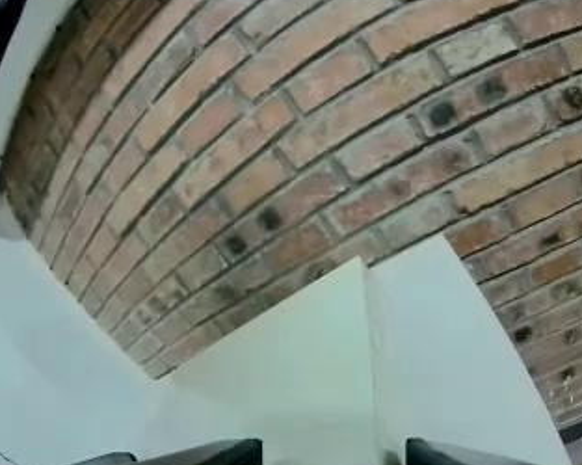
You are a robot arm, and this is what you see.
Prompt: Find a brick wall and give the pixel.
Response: (475,103)

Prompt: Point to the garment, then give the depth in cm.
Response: I can't find the garment in this picture.

